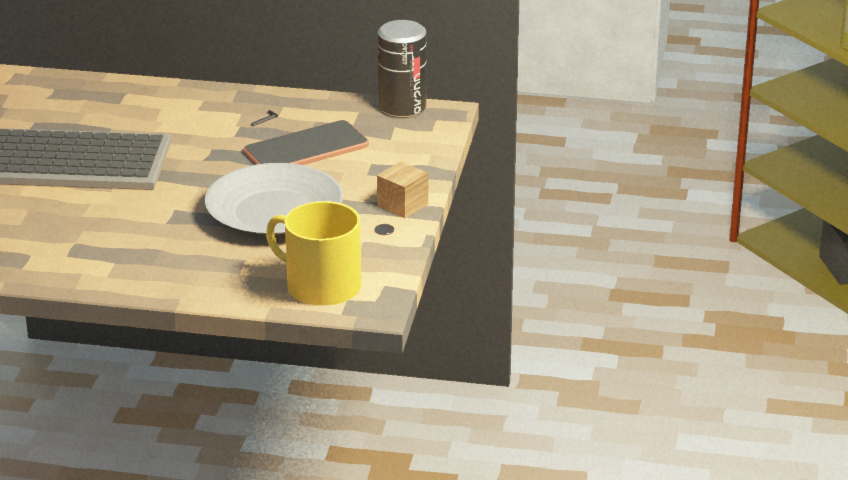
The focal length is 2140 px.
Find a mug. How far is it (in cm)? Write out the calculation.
Position in the image: (320, 252)
Edge pixels: (311, 202), (316, 304)
Size in pixels = √((316 - 311)² + (304 - 202)²) = 102 px
True size ≈ 12.6 cm
Distance from the camera = focal length · true size / size in pixels = 2140 · 12.6 / 102 = 264.4 cm
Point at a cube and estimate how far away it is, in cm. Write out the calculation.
Position in the image: (402, 189)
Edge pixels: (402, 162), (402, 217)
Size in pixels = 217 - 162 = 55 px
True size ≈ 7.4 cm
Distance from the camera = focal length · true size / size in pixels = 2140 · 7.4 / 55 = 287.9 cm
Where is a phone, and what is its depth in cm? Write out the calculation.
Position in the image: (308, 144)
Edge pixels: (252, 160), (359, 132)
Size in pixels = √((359 - 252)² + (160 - 132)²) = 111 px
True size ≈ 15.7 cm
Distance from the camera = focal length · true size / size in pixels = 2140 · 15.7 / 111 = 302.7 cm
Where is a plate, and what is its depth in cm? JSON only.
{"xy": [267, 194], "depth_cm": 277.0}
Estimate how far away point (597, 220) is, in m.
4.11
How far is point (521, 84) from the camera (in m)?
4.55
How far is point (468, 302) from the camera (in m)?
3.57
